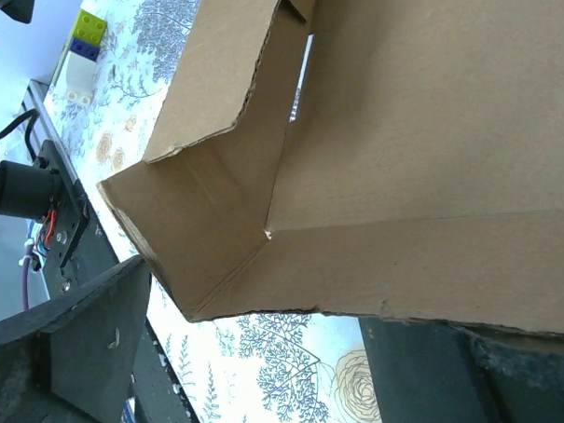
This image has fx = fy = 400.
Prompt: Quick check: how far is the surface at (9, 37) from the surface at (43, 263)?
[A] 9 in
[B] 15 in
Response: [B] 15 in

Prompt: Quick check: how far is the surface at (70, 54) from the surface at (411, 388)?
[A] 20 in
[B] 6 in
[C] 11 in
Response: [A] 20 in

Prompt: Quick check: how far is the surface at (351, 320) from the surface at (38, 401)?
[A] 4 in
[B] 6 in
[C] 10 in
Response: [B] 6 in

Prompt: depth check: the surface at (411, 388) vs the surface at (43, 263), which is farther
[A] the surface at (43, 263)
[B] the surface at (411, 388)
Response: [A] the surface at (43, 263)

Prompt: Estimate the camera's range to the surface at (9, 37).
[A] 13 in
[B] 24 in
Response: [B] 24 in

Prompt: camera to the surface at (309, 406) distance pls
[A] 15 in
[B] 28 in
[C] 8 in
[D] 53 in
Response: [C] 8 in

